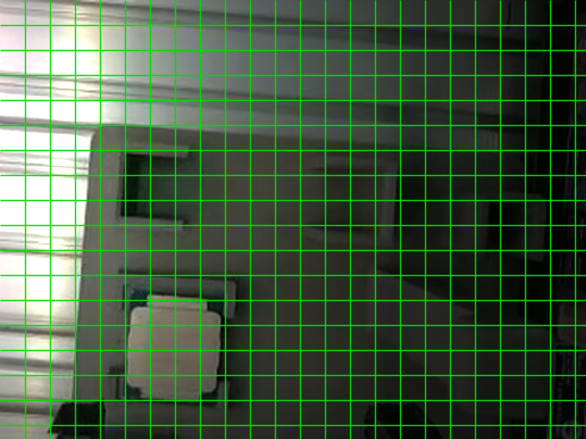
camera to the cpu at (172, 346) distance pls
13.9 in
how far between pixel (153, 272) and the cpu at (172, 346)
1.4 in
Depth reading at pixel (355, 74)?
14.9 in
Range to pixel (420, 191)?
15.0 in
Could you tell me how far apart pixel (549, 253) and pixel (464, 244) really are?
2.0 in
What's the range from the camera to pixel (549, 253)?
15.1 in
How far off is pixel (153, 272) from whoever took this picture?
14.3 in
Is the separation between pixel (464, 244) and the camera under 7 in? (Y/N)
N
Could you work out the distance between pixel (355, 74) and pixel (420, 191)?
2.6 in
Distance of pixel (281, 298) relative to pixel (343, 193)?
2.4 in
